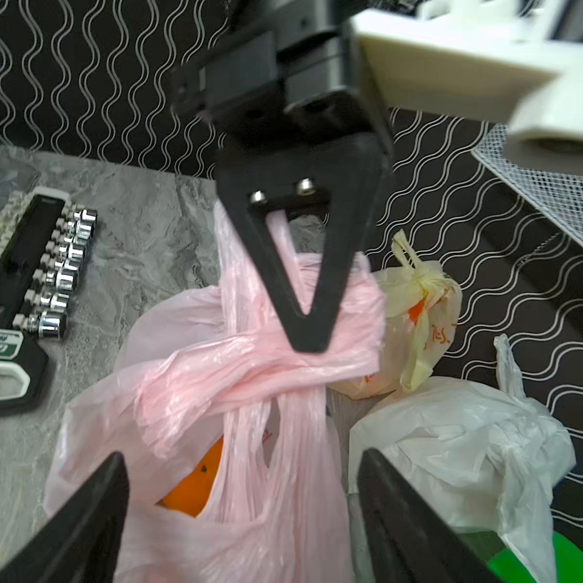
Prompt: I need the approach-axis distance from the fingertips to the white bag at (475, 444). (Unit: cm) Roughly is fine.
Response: 17 cm.

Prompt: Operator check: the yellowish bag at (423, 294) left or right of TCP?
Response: Right.

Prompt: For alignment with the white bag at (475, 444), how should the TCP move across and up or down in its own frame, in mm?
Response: Right 236 mm, then down 200 mm.

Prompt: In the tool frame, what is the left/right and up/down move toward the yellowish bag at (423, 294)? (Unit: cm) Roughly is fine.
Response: Right 23 cm, then down 12 cm.

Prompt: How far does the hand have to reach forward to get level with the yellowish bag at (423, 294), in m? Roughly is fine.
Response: 0.32 m.

